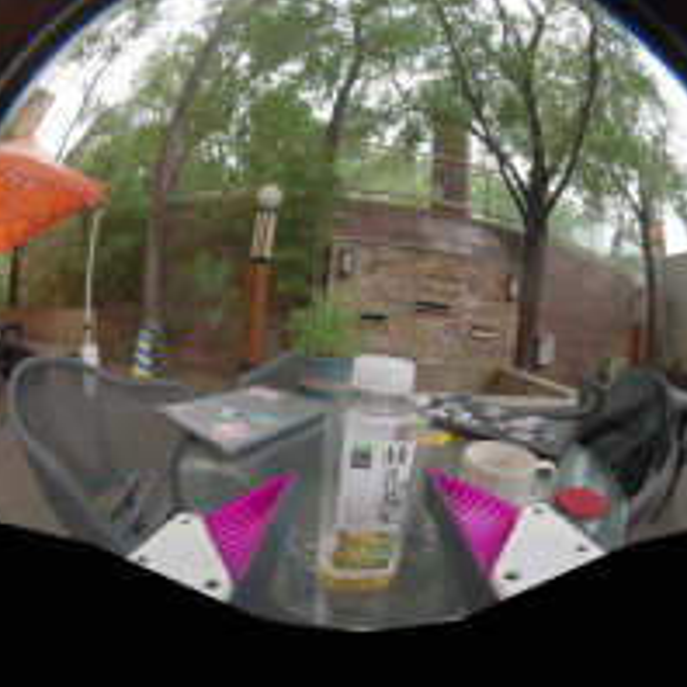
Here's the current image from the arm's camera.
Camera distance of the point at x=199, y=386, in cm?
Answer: 297.4 cm.
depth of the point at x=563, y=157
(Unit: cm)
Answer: 259.6 cm.
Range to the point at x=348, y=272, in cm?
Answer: 335.4 cm.
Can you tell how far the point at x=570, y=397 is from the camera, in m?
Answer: 2.032 m.
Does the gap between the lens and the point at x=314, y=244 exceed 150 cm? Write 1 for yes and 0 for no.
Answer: 1
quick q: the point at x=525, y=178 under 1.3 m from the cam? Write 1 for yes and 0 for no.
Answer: 0
